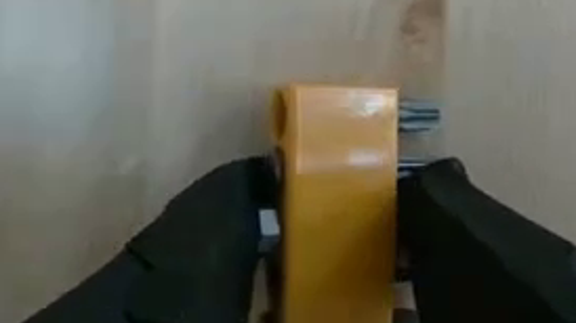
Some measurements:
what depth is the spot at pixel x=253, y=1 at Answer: 4.1 in.
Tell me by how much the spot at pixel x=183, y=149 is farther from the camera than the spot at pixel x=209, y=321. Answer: 1.4 in.
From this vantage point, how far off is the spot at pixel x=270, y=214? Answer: 4.0 in.
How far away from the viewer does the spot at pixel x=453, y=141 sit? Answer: 4.3 in.
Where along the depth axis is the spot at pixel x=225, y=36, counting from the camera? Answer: 4.1 in.
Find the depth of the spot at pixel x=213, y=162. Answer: 4.2 in.
